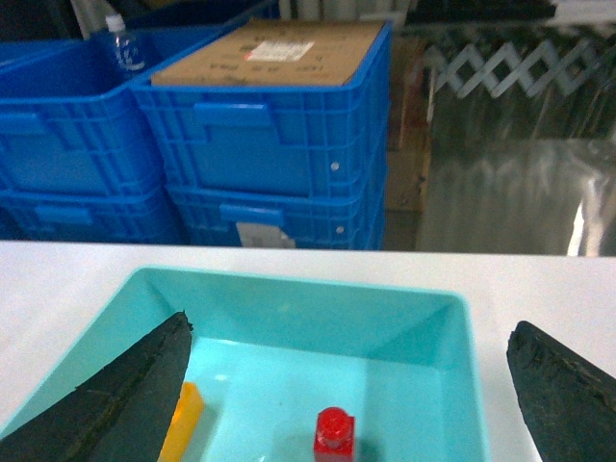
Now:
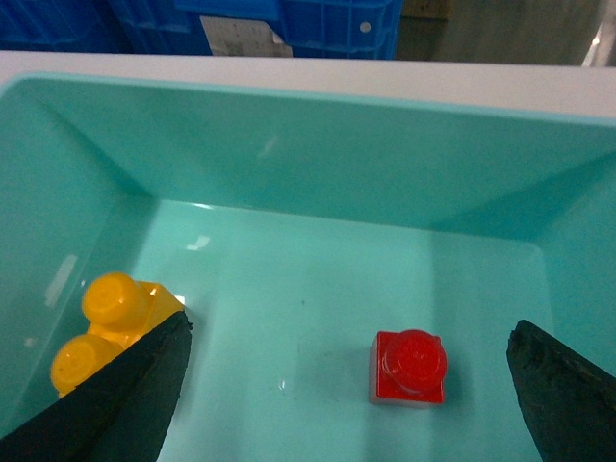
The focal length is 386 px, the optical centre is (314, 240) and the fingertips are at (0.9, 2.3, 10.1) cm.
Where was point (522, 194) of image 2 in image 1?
[410, 334]
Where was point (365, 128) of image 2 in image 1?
[314, 296]
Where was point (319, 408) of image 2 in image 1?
out of view
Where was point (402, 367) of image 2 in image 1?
[323, 426]
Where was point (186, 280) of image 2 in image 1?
[209, 387]
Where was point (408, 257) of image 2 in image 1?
[352, 375]
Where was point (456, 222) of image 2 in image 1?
[380, 353]
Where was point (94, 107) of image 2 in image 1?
[174, 283]
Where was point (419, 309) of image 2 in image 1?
[354, 408]
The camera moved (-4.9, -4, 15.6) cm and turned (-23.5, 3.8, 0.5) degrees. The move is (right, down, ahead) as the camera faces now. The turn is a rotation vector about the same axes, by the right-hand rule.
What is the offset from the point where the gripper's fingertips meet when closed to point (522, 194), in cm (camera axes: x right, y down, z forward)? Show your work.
Match in image 1: (410, 334)
Lens distortion: small
Corrected for the turn = (410, 334) rotated by (23.5, -3.8, -0.5) degrees = (382, 172)
Disparity in x = 382 - 522 = -140 px
Pixels from centre = 382 - 314 = 68 px
Depth = (focal length * move right - pixels from centre * move ahead) / disparity = (386 * (-4.9) - 68 * 15.6) / (-140) = (-1891.4 - 1060.8) / (-140) = -2952.2 / (-140) = 21.1 cm
Right of the camera = (x - centre x) * depth / focal length = (522 - 314) * 21.1 / 386 = 11.4 cm
Down from the camera = (y - centre y) * depth / focal length = (194 - 240) * 21.1 / 386 = -2.5 cm
Offset = (right, down, depth) - fingertips = (11.4, -2.5, 21.1) - (0.9, 2.3, 10.1) = (10.5, -4.8, 11.0) cm
Would the fingertips close on that exact spot? no
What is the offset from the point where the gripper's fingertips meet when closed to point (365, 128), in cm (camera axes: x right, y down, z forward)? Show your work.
Match in image 1: (314, 296)
Lens distortion: small
Corrected for the turn = (314, 296) rotated by (23.5, -3.8, -0.5) degrees = (287, 135)
Disparity in x = 287 - 365 = -78 px
Pixels from centre = 287 - 314 = -27 px
Depth = (focal length * move right - pixels from centre * move ahead) / disparity = (386 * (-4.9) - (-27) * 15.6) / (-78) = (-1891.4 - (-421.2)) / (-78) = -1470.2 / (-78) = 18.8 cm
Right of the camera = (x - centre x) * depth / focal length = (365 - 314) * 18.8 / 386 = 2.5 cm
Down from the camera = (y - centre y) * depth / focal length = (128 - 240) * 18.8 / 386 = -5.5 cm
Offset = (right, down, depth) - fingertips = (2.5, -5.5, 18.8) - (0.9, 2.3, 10.1) = (1.6, -7.8, 8.7) cm
Would the fingertips close on that exact spot? no
